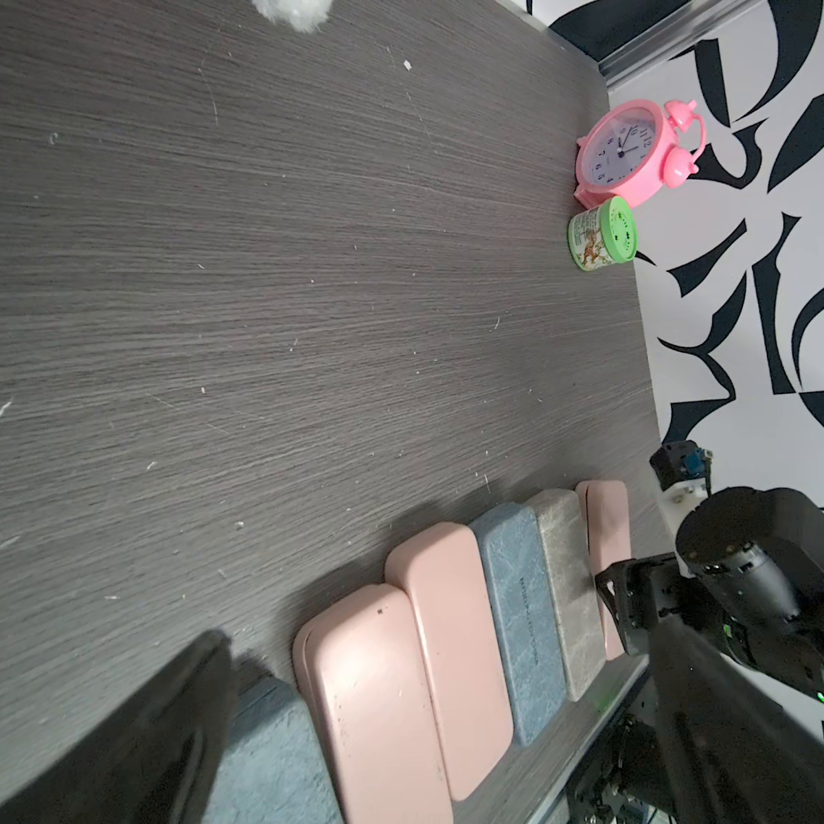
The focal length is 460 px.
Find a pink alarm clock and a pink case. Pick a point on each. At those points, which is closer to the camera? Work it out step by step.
Pink alarm clock: at (632, 158), depth ≈ 51.0 cm
Pink case: at (435, 568), depth ≈ 30.7 cm
Comparison: 30.7 < 51.0
Closer to the camera: pink case
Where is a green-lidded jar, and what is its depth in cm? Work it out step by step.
Pixel: (600, 230)
Edges: (567, 242), (635, 225)
Apparent size = √((635 - 567)² + (242 - 225)²) = 70 px
Real size ≈ 7.6 cm
Distance from the camera = focal length · real size / apparent size = 460 · 7.6 / 70 = 49.9 cm
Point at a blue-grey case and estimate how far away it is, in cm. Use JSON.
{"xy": [504, 530], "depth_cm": 35.5}
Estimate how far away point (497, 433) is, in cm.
41.2
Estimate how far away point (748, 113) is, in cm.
60.0
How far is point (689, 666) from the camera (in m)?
0.082
